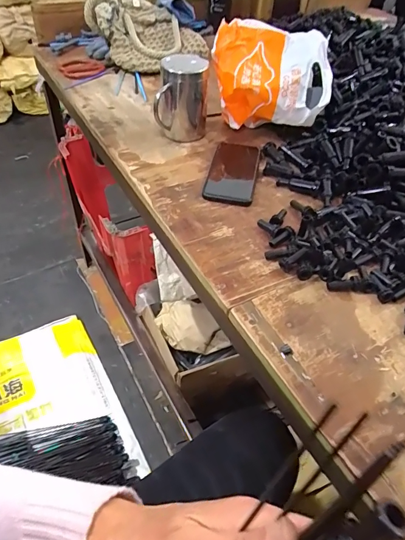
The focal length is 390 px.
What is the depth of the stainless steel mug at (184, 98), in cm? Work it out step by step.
Endpoints: (182, 53), (177, 142)
True span ≈ 14.8 cm
Apparent span = √((182 − 177)² + (142 − 53)²) = 89 px
Depth = focal length × true span ÷ apparent span = 390 × 14.8 ÷ 89 = 64.9 cm
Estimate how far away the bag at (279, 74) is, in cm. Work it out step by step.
Endpoints: (215, 73), (332, 73)
True span ≈ 19.9 cm
Apparent span = 332 − 215 = 117 px
Depth = focal length × true span ÷ apparent span = 390 × 19.9 ÷ 117 = 66.3 cm
